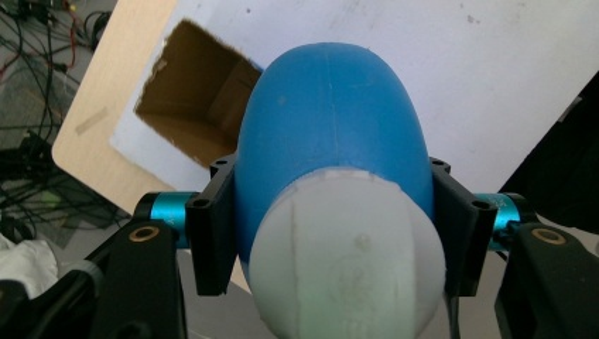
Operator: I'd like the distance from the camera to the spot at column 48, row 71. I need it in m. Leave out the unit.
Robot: 1.142
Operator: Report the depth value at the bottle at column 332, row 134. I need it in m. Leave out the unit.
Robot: 0.080
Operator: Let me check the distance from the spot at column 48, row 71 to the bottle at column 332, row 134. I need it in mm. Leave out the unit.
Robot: 1470
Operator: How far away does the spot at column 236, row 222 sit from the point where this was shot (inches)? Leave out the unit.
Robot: 3.6
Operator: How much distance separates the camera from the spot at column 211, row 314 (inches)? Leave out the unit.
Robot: 50.3
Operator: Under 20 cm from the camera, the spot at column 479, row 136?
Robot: no
